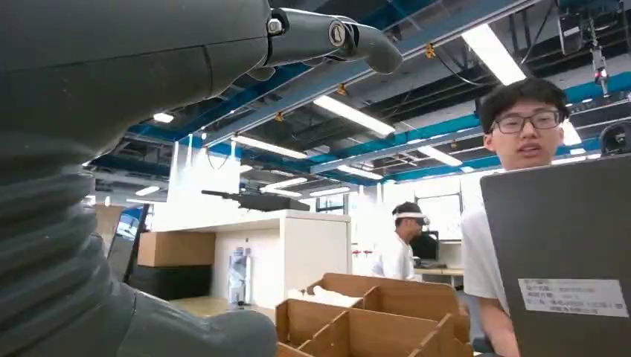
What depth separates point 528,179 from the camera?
0.252 m

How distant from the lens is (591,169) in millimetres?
227

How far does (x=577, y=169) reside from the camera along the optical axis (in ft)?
0.761

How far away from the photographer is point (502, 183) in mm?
264
